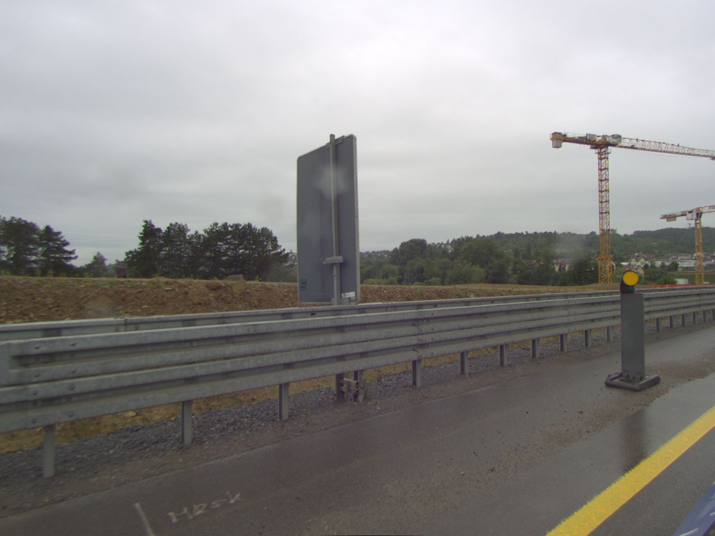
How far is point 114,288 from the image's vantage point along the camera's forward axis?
35.9 feet

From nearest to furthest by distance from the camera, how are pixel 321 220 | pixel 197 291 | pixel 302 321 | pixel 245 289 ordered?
pixel 302 321 → pixel 321 220 → pixel 197 291 → pixel 245 289

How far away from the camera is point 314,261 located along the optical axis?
6014 mm

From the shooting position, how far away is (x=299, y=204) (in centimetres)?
621

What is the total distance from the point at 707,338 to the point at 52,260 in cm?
9419

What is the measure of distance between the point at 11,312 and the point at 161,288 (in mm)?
3007

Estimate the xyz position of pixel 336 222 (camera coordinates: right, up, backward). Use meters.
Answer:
(-0.26, 0.55, -5.57)

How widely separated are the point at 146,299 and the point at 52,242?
8601 centimetres

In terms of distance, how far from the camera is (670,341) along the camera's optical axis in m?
9.20

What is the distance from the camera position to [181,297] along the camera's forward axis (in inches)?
458

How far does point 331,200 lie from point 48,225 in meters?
93.2

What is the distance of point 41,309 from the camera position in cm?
980

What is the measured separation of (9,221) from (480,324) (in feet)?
306

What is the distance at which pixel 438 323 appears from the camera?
593 centimetres

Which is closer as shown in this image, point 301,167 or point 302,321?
point 302,321

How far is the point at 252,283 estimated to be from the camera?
1358cm

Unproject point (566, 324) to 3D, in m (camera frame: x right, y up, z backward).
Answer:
(3.91, -1.02, -8.16)

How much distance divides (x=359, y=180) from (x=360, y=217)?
428 mm

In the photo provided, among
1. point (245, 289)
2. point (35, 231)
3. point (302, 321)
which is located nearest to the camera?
point (302, 321)

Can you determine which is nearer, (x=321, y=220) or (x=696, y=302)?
(x=321, y=220)

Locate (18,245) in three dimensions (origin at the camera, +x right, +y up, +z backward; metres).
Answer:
(-56.58, 3.66, -76.07)

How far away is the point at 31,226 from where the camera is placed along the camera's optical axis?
78173 mm

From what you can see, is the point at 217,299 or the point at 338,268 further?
the point at 217,299
